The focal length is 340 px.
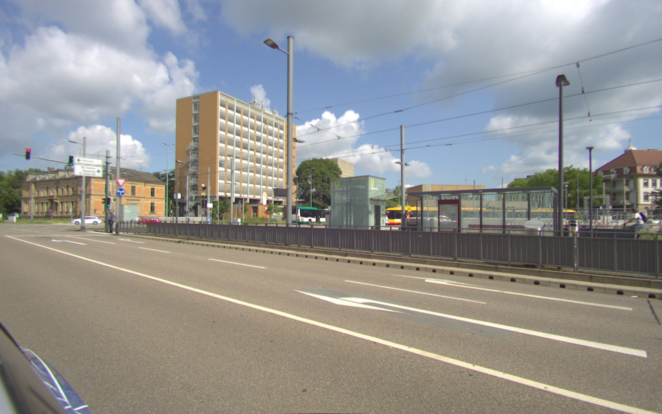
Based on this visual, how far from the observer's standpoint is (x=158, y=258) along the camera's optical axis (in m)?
11.8

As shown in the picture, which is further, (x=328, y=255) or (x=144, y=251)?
(x=144, y=251)

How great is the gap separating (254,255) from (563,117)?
1064 cm

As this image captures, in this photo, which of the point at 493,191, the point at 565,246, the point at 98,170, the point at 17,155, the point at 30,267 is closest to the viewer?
the point at 565,246

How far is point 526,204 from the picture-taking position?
18305 millimetres

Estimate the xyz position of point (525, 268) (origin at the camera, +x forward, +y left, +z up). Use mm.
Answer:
(8628, -5005, -1531)

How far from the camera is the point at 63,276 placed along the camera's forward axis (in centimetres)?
803

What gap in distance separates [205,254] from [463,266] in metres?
9.40

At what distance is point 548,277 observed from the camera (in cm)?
826

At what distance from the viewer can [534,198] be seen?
18022 millimetres

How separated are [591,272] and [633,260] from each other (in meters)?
0.81

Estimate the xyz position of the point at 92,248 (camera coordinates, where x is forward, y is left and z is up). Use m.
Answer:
(15.06, 10.21, -1.80)

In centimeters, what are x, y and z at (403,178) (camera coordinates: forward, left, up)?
(2272, -511, 176)

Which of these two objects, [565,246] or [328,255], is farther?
[328,255]

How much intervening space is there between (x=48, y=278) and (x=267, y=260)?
5.76 metres

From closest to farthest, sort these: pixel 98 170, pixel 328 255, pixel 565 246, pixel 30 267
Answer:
1. pixel 565 246
2. pixel 30 267
3. pixel 328 255
4. pixel 98 170

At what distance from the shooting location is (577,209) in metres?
20.0

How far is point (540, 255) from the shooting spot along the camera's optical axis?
8.53m

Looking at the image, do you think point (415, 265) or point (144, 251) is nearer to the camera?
point (415, 265)

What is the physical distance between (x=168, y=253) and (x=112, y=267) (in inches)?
170

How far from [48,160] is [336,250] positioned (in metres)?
26.9

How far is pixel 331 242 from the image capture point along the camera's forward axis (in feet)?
42.4

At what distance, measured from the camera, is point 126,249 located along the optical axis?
1478 cm
